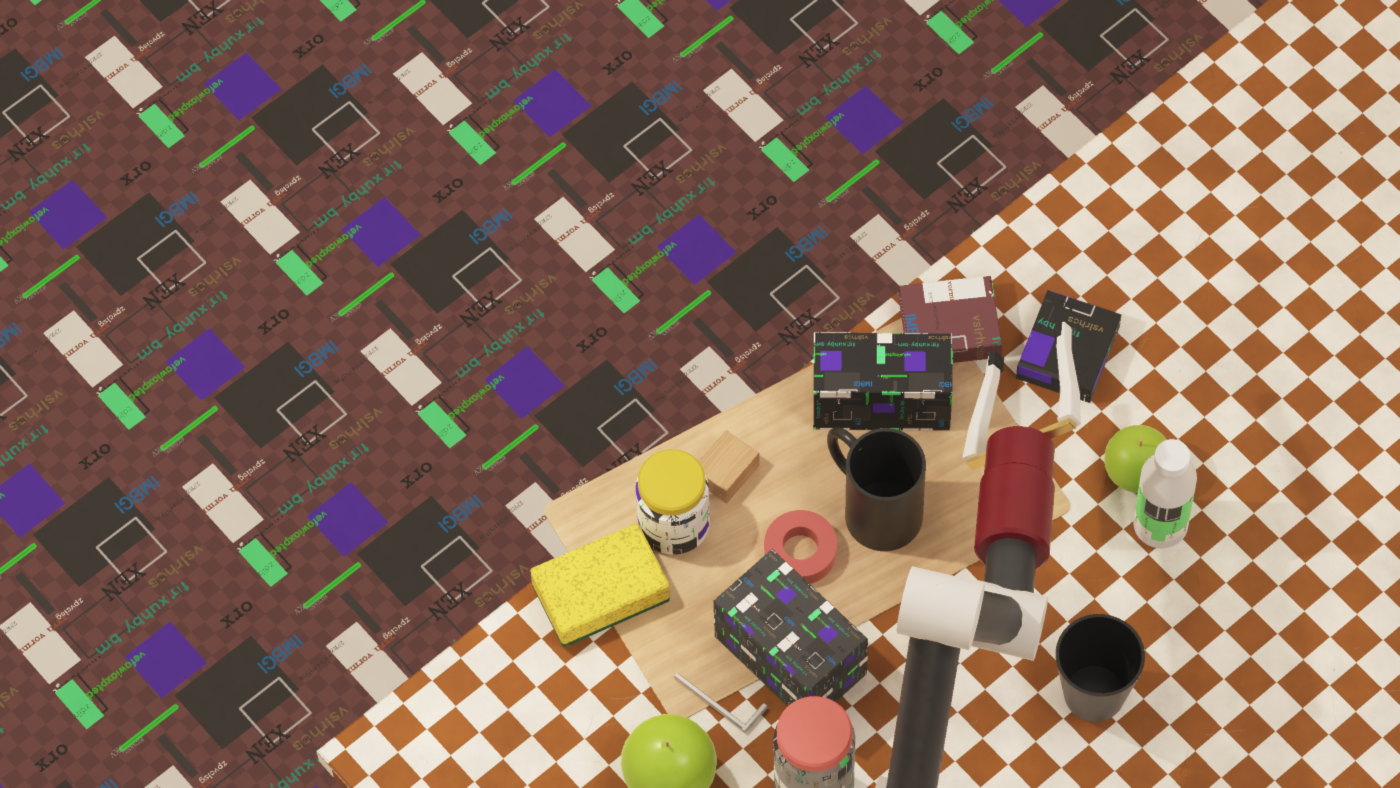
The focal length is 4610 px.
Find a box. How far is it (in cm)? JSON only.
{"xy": [1085, 343], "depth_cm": 415.5}
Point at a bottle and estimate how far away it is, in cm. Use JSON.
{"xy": [1165, 495], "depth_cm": 400.1}
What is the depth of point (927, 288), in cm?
418.0
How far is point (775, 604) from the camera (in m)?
3.987
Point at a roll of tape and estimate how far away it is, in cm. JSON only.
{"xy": [809, 529], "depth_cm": 408.8}
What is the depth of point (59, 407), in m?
5.142
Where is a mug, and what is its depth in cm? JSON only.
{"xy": [881, 486], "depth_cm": 412.0}
